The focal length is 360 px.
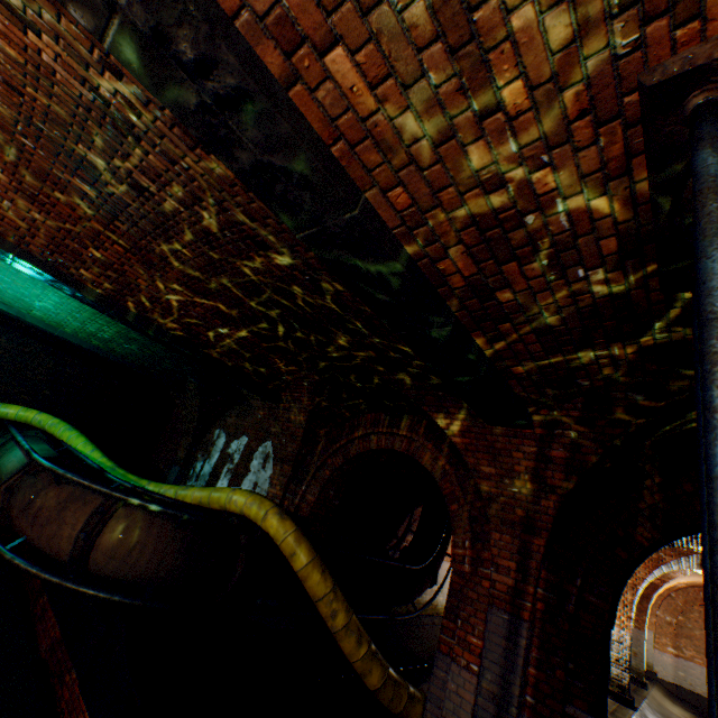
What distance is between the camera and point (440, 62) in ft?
5.08

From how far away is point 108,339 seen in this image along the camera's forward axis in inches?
353

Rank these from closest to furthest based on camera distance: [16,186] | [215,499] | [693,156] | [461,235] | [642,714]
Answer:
[693,156] < [461,235] < [16,186] < [215,499] < [642,714]

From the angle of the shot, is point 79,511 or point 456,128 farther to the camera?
point 79,511

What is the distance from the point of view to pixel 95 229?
421 centimetres

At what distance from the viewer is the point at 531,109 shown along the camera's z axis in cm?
165

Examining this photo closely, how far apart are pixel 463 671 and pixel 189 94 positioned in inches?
242

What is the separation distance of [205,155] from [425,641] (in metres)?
12.9

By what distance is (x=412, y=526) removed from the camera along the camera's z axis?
11086 millimetres

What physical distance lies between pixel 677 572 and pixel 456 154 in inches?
728

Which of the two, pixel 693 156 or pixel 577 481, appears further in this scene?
pixel 577 481

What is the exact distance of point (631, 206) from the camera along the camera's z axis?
1.96 metres

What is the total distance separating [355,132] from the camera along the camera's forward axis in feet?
6.04

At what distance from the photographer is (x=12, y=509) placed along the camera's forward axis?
5066 millimetres

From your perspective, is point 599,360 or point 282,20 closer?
point 282,20

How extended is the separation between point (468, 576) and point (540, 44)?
549 cm

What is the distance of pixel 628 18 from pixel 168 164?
9.29 ft

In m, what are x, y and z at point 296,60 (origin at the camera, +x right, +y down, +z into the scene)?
(-0.28, -1.34, 1.61)

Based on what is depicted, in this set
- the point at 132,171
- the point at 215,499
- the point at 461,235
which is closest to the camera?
the point at 461,235

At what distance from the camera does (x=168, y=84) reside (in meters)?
1.72

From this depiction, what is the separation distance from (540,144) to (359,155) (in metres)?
0.91

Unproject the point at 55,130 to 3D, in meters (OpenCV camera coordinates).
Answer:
(-2.52, -1.90, 2.98)

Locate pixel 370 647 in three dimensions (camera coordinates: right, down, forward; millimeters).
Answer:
(175, 4291, 5332)
